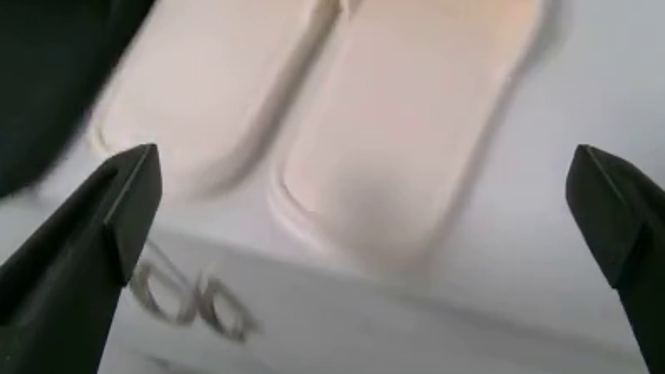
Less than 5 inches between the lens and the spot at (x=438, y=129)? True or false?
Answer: False.
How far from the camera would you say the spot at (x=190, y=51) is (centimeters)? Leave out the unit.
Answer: 28.1
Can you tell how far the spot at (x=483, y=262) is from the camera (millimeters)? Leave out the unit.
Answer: 228
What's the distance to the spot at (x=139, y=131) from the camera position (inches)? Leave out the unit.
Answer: 10.1
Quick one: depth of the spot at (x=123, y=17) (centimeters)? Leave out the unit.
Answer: 27.5
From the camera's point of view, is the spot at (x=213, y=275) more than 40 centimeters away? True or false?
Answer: False.
